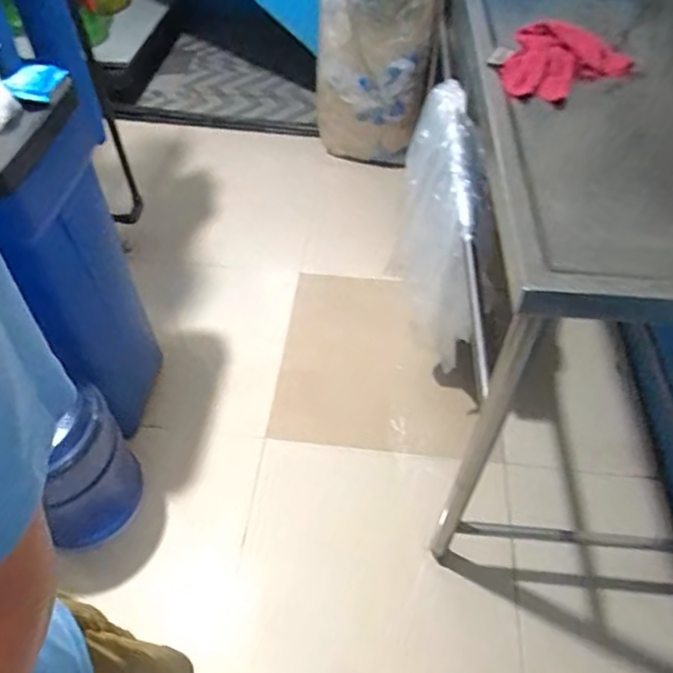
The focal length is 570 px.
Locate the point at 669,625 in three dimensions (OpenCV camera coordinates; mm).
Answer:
(694, 603, 1197)

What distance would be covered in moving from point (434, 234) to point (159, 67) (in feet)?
5.659

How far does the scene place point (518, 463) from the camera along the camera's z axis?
146.9 centimetres

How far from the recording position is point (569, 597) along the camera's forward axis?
49.13 inches

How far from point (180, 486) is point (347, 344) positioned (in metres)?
0.683

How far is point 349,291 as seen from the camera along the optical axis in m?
1.799

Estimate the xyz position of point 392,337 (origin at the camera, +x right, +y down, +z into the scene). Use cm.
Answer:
(16.6, 0.3, 169.0)

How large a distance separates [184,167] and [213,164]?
119 mm

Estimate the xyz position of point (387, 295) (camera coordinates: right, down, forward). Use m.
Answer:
(0.146, -0.117, 1.638)

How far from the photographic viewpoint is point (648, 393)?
1.533 metres

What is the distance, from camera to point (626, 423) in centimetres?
161.7

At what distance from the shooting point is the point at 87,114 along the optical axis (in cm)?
128.1

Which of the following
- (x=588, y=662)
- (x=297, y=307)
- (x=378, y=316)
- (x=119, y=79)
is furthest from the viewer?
(x=119, y=79)

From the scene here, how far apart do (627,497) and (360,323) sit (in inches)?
34.12

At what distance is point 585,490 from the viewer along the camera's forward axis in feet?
4.680

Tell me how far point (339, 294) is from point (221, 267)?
0.512m

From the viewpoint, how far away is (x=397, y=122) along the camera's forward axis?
6.196 feet

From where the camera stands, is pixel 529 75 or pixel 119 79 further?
pixel 119 79

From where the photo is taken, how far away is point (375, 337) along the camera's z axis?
5.774ft

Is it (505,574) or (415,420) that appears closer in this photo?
(505,574)

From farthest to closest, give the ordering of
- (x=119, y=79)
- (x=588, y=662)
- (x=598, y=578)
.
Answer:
(x=119, y=79) > (x=598, y=578) > (x=588, y=662)

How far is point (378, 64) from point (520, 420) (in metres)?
1.146

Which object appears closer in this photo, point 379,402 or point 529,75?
point 529,75
